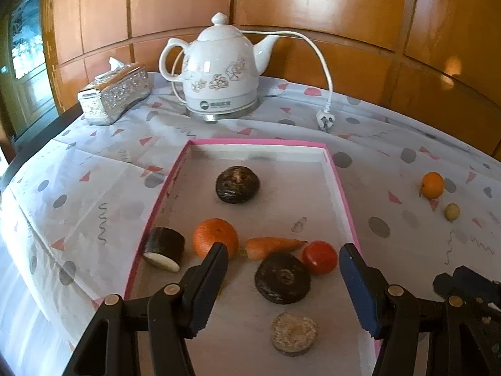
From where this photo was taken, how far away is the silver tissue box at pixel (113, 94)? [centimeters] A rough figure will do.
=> ~34 centimeters
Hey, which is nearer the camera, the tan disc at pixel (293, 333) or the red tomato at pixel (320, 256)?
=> the tan disc
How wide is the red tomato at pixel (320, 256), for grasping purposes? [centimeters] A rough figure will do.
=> ~3 centimeters
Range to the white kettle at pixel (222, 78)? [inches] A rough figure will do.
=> ~13 inches
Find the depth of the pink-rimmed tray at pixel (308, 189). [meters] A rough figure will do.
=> ~0.26 meters
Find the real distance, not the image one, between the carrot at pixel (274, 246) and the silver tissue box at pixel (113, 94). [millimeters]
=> ~478 millimeters
